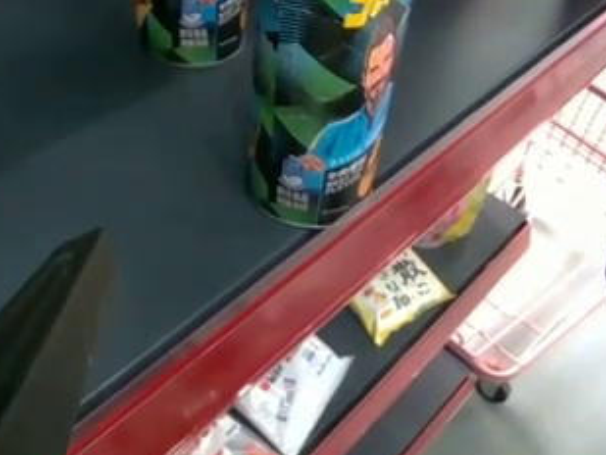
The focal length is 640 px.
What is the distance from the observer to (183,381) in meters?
0.281

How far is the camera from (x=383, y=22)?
27.4 cm

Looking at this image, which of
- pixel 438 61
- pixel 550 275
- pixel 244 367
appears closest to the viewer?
pixel 244 367

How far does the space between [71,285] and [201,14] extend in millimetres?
316

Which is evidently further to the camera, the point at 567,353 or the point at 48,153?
the point at 567,353

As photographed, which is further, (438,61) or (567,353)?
(567,353)

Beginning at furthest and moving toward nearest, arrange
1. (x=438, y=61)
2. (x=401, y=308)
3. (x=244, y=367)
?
(x=401, y=308) > (x=438, y=61) > (x=244, y=367)

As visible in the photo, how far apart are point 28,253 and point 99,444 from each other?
0.341 ft

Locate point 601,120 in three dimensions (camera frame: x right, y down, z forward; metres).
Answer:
(0.392, -0.139, 0.856)

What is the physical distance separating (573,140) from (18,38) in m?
0.747

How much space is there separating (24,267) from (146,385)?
0.293 ft

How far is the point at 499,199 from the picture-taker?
96.6 centimetres

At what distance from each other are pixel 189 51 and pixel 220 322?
19.7 cm

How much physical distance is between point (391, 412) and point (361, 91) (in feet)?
3.145

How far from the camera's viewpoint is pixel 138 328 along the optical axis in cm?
28.3

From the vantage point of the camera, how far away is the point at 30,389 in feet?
0.293

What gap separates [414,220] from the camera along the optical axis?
38.1 cm

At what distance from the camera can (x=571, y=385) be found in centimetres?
136.1

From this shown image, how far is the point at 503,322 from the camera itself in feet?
4.247

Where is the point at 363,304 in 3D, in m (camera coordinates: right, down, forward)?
(0.074, 0.097, 0.788)

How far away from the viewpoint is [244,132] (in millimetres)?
379

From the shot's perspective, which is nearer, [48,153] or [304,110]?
[304,110]

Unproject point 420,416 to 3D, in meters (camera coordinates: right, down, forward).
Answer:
(0.216, 0.351, 1.161)
